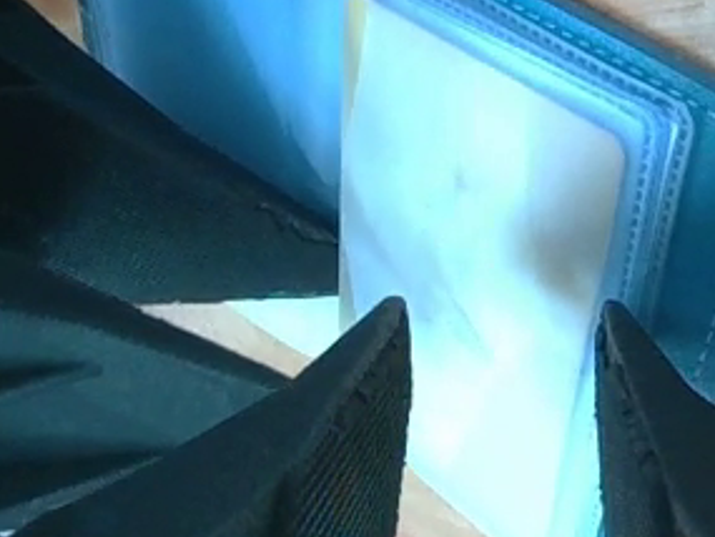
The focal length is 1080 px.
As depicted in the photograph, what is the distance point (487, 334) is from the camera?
0.169 metres

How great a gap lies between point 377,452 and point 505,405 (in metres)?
0.058

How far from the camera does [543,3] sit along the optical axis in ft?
0.452

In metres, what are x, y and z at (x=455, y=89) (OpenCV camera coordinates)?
(0.014, -0.025, 0.150)

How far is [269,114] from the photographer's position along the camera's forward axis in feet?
0.638

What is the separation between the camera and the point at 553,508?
0.568 ft

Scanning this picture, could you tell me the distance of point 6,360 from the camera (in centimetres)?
17.6

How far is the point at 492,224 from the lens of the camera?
0.514ft

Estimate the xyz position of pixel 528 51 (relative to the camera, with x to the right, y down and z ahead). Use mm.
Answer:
(23, -28, 138)

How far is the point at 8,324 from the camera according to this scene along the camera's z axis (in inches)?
6.70

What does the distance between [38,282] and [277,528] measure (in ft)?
0.338

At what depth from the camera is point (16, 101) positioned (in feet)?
0.618

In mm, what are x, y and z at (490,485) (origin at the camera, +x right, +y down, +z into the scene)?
(23, 36, 184)

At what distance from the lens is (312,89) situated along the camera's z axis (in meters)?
0.180

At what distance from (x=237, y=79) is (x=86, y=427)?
0.065m
